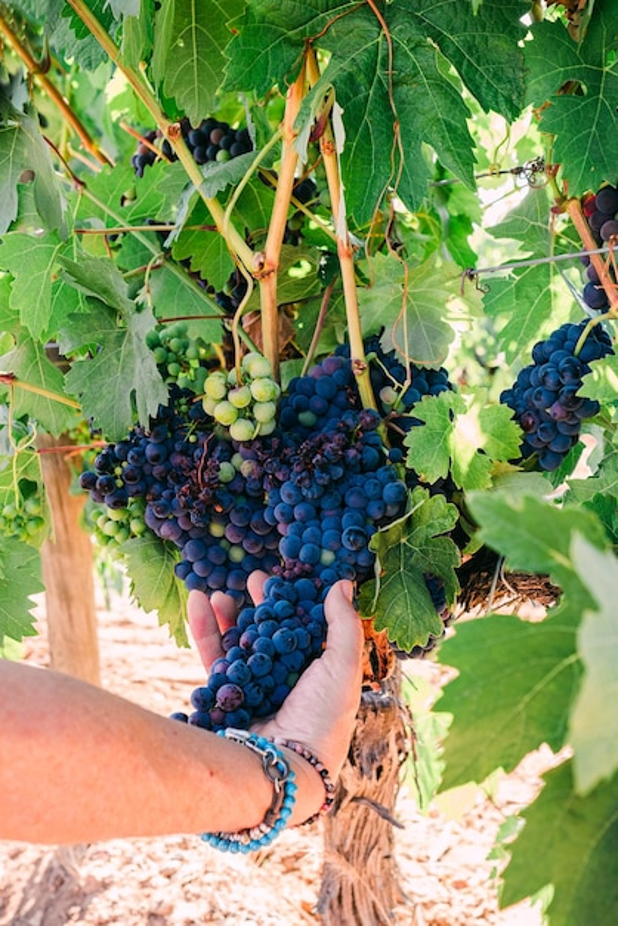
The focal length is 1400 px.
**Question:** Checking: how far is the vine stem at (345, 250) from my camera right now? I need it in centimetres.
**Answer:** 93.1 cm

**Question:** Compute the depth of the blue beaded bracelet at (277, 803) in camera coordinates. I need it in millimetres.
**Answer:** 757 mm

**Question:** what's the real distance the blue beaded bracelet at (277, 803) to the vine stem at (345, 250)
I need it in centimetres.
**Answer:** 37.1 cm

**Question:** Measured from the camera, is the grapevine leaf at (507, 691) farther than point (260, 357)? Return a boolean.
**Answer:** false

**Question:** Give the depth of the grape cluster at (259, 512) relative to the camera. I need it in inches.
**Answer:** 36.6 in

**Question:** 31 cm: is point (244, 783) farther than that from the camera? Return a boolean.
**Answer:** true

